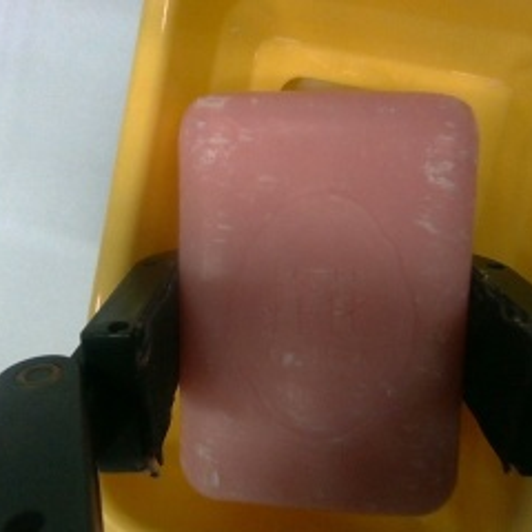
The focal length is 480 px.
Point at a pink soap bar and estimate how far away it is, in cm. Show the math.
Pixel: (329, 174)
Endpoints: (179, 296), (465, 305)
Size in the image = sqrt((465 - 179)**2 + (305 - 296)**2) = 286 px
Actual size ~ 4.5 cm
Depth = focal length * actual size / size in the image = 480 * 4.5 / 286 = 7.6 cm
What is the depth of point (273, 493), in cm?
7.9
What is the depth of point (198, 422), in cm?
8.0
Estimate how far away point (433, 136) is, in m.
0.070
